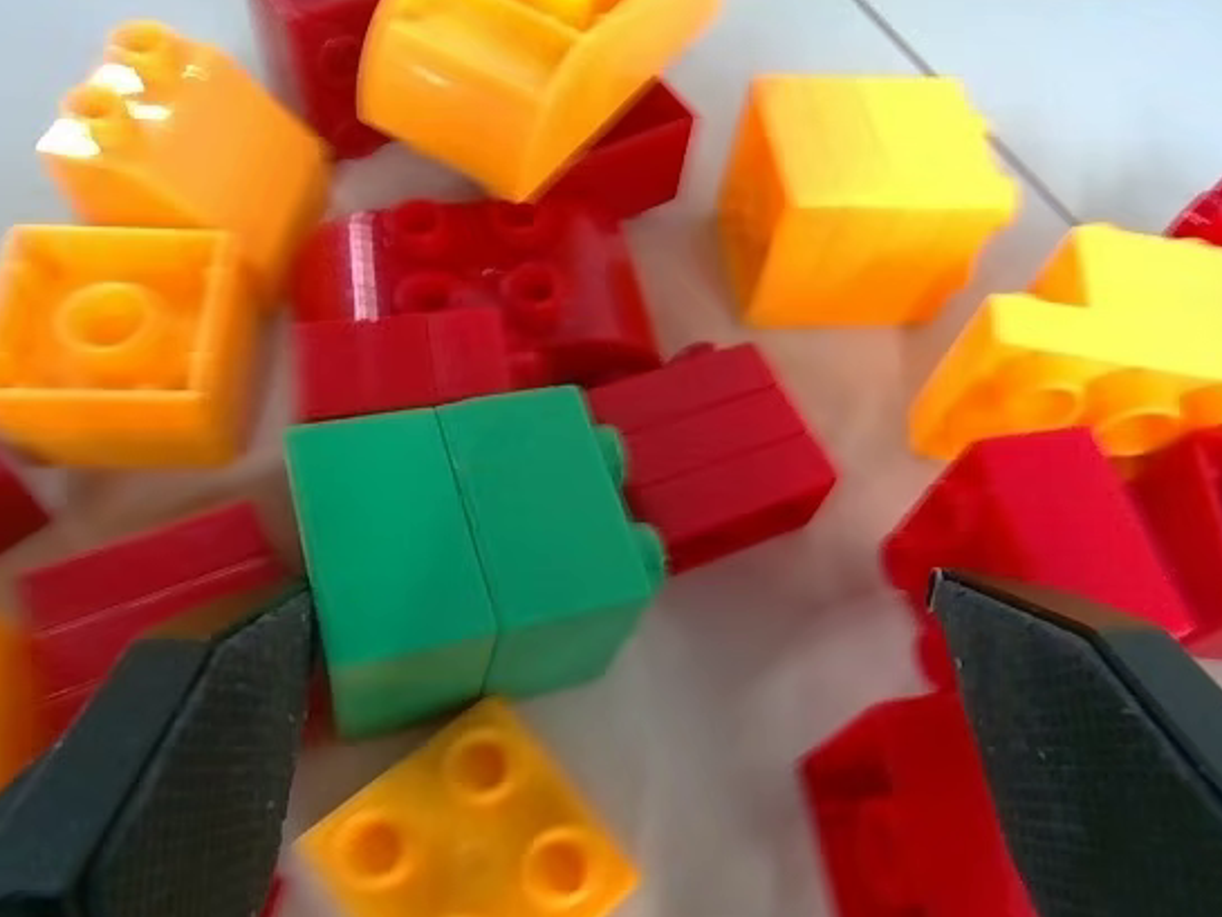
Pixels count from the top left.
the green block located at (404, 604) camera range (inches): 4
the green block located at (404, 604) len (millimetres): 36
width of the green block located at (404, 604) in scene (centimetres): 2
